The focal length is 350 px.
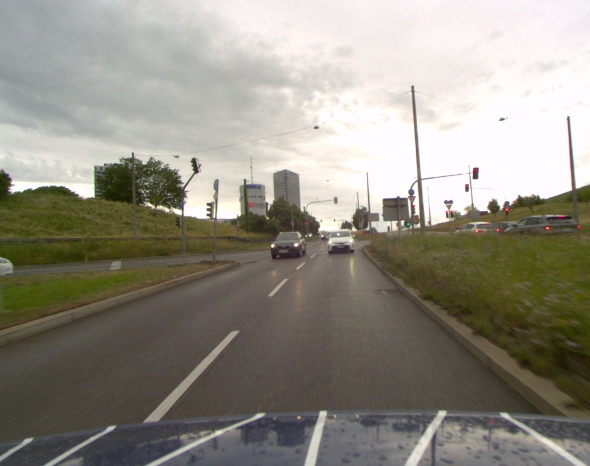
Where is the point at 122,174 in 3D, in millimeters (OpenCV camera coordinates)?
(-28739, -9759, 62375)

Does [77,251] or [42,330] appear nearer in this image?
[42,330]

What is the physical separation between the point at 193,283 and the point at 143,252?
16.7 m

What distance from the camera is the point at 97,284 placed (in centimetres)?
1156

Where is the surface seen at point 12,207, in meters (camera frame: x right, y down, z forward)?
(-32.11, -2.93, 43.47)

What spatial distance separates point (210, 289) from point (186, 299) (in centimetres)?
146

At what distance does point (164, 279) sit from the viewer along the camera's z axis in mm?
12299

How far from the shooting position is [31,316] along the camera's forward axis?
287 inches

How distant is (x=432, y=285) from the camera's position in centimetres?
777

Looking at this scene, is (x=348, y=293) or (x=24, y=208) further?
(x=24, y=208)

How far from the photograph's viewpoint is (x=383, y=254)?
15542 millimetres

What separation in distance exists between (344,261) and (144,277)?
9247mm

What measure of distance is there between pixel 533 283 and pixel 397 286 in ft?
11.8

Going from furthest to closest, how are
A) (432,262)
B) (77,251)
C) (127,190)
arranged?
(127,190) > (77,251) > (432,262)

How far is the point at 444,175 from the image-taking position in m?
29.7

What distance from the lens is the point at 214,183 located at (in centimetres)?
1853

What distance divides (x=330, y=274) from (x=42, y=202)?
48259 mm

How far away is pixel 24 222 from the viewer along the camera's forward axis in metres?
39.9

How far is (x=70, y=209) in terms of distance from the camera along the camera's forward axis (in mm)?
47759

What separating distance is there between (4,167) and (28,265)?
3336cm

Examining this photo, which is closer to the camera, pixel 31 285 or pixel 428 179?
pixel 31 285

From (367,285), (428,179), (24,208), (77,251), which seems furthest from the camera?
(24,208)

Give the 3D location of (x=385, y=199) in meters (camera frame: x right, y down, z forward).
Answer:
(4.50, -1.62, 17.04)
